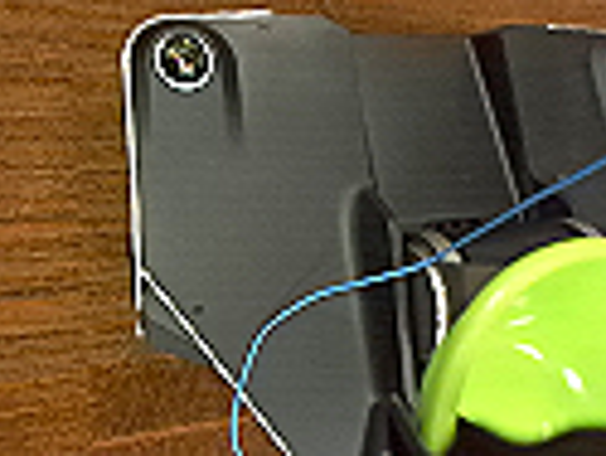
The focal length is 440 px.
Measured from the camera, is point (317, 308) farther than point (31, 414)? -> no
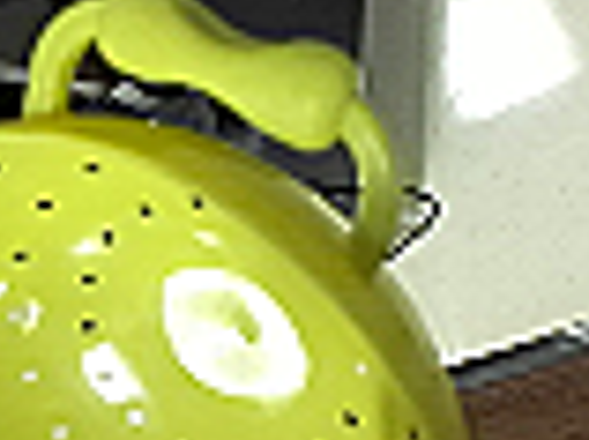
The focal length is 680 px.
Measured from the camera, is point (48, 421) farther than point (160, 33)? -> yes
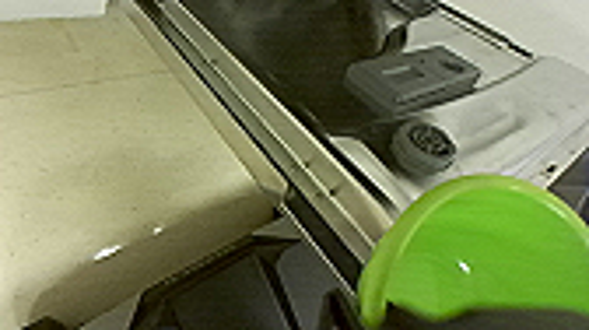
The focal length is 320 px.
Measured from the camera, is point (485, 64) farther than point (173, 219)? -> no
